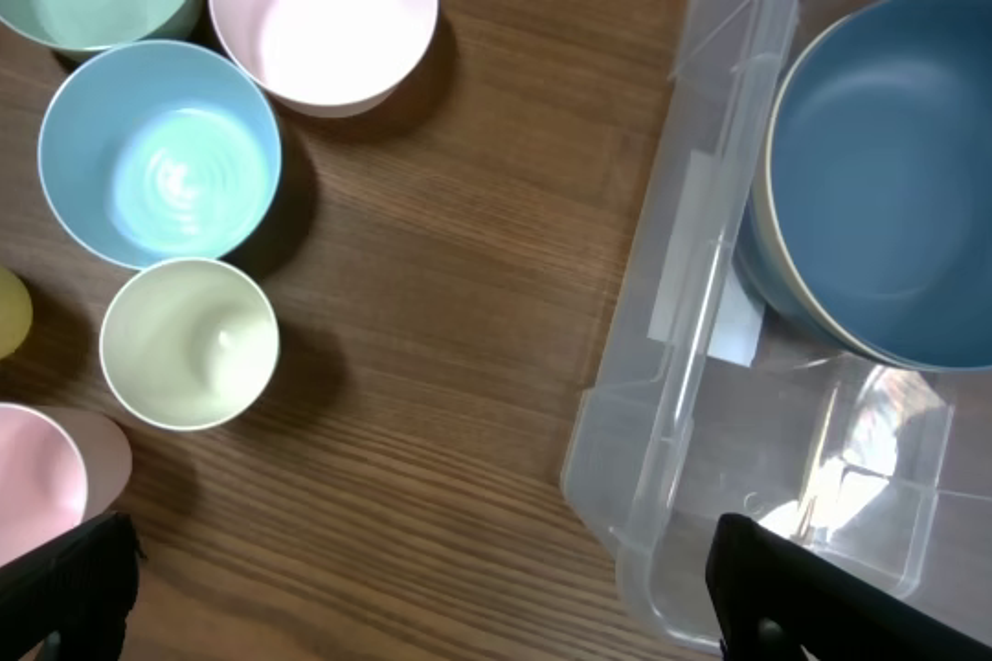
Should a planner that only sees the left half of the picture be able to grasp the cup? yes
In a left-to-right scan of the image, is the container @ (849, 448) met before or after the midpoint? after
